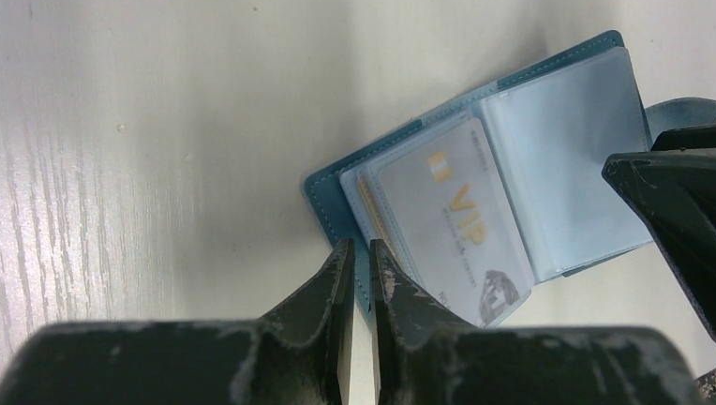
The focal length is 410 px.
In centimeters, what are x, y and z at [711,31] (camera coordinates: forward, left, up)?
(27.1, -24.6, 11.9)

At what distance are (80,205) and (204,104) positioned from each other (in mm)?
48

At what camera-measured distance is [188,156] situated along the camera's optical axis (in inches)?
5.27

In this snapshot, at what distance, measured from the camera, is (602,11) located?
0.220 metres

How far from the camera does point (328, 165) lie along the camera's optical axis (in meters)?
0.155

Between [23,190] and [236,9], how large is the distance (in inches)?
3.34

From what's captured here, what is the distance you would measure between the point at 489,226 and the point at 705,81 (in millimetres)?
229

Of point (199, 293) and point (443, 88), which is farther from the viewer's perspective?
point (443, 88)

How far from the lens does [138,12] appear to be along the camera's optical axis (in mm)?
125

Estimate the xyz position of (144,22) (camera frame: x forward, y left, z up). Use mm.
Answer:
(126, 67, 56)

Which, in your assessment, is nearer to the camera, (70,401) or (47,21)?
(70,401)

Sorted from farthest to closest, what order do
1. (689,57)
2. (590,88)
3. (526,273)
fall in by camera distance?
(689,57)
(526,273)
(590,88)

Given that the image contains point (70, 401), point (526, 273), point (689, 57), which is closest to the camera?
point (70, 401)

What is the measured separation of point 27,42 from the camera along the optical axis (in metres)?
0.114

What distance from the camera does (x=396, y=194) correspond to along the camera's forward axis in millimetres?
154

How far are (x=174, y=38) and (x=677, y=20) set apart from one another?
0.981ft

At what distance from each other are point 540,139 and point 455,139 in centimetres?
3.9

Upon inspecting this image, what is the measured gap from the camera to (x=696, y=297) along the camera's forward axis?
0.433 feet

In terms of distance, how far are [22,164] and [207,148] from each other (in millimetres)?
50

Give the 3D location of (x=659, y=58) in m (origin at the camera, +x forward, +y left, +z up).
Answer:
(0.246, -0.189, 0.090)

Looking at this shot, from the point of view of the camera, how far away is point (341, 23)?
6.08 inches

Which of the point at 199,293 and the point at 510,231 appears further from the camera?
the point at 510,231

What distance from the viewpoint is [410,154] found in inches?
6.11
